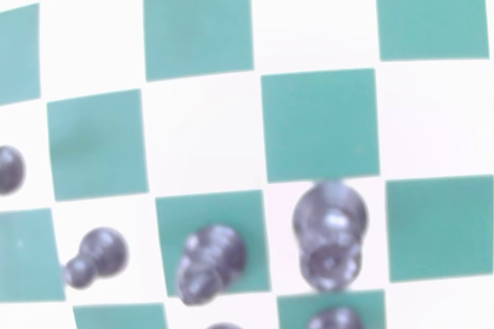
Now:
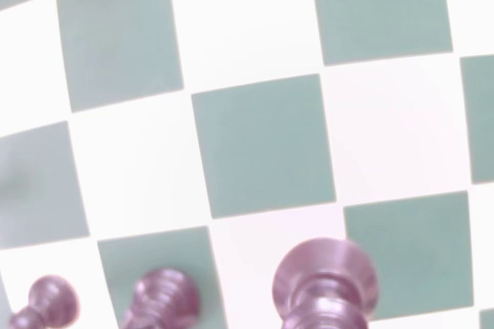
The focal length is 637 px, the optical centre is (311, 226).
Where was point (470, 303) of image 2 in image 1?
[490, 271]
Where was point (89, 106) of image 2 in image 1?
[163, 77]
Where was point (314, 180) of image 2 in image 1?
[361, 156]
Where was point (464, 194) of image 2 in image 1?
[490, 177]
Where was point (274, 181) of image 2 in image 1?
[325, 152]
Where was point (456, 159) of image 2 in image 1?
[485, 148]
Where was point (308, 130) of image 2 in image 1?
[359, 109]
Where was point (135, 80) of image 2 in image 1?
[206, 52]
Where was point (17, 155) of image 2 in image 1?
[84, 113]
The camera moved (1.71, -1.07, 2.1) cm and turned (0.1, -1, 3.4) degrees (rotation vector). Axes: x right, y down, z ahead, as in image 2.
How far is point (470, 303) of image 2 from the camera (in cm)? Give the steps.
In image 1: (490, 271)
Lens distortion: too large to triangulate
Depth ≈ 18.8 cm
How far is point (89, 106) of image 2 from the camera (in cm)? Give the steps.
In image 1: (163, 77)
Lens distortion: too large to triangulate
Depth ≈ 17.2 cm
